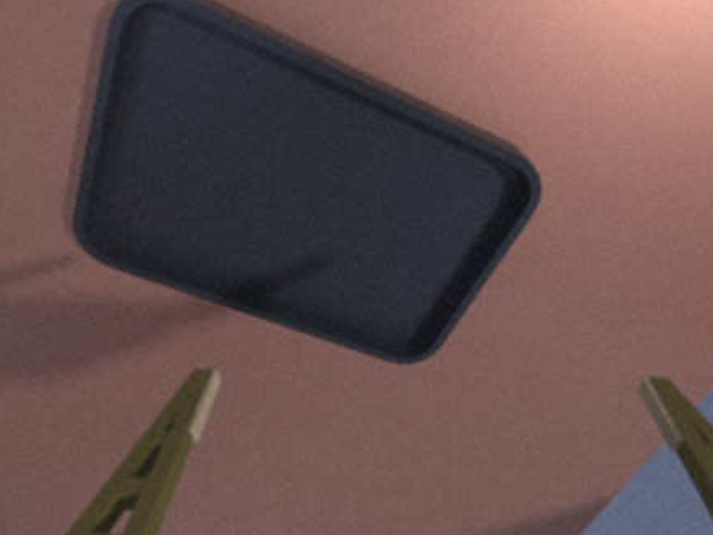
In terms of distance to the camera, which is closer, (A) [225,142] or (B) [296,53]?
(B) [296,53]

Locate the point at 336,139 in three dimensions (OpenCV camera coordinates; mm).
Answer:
(-8, -51, 208)

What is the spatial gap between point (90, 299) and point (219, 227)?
0.257 ft

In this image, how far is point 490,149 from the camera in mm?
197

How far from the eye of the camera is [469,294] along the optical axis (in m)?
0.233

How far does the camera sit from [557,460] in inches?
12.49

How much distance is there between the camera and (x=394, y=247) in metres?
0.234

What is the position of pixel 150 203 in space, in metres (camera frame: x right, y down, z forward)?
(-0.086, -0.027, 0.223)

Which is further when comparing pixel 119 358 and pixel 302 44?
pixel 119 358

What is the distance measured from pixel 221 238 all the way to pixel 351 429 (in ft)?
0.456

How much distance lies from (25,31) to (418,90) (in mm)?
143

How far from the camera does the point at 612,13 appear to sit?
18.6 centimetres

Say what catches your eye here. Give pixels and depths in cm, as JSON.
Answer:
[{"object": "tray", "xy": [289, 181], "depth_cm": 21.8}]

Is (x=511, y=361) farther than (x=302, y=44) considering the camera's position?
Yes

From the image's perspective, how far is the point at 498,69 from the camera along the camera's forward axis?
0.196m

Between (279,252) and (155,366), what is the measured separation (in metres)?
0.100

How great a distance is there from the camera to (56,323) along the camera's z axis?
0.261 metres

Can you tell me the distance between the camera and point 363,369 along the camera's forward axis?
277mm
